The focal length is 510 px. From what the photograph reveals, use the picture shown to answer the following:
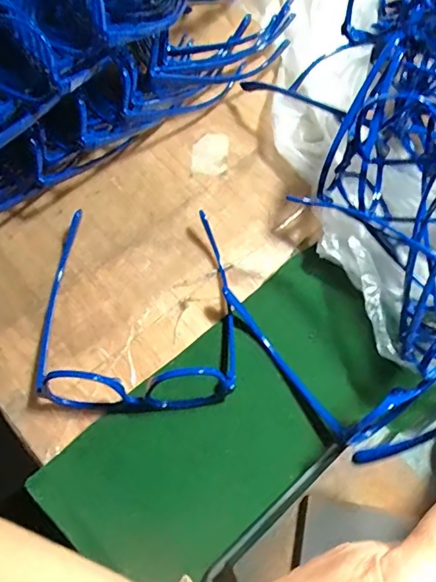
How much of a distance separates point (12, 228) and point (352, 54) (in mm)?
310

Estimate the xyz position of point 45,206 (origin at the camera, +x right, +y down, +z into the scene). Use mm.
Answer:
(-132, -65, 394)

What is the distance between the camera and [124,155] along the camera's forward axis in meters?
0.410

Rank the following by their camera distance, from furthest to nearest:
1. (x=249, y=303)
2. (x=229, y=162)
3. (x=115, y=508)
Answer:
(x=229, y=162), (x=249, y=303), (x=115, y=508)

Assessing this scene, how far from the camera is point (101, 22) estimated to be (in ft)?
1.006

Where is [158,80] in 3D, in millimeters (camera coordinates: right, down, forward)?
(-45, -161, 385)

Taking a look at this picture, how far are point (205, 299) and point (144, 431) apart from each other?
3.90 inches

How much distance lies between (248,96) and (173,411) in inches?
10.41

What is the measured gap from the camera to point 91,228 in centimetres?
38.4

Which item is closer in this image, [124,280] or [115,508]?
[115,508]

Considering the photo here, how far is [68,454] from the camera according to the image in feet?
1.083

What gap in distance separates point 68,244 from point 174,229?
79 mm

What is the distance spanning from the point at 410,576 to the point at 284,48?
0.409 m

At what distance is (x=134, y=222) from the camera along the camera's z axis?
390 millimetres

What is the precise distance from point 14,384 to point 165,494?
12.4 centimetres

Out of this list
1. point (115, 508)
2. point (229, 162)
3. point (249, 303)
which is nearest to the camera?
point (115, 508)

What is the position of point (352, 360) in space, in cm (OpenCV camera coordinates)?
(9.5, 4.9, 35.8)

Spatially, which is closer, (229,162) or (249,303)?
(249,303)

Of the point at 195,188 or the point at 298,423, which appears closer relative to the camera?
the point at 298,423

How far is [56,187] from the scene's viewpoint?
0.396 metres

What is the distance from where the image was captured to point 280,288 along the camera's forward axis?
37.1cm

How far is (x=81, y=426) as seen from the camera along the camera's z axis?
343mm

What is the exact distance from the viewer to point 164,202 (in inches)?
15.53
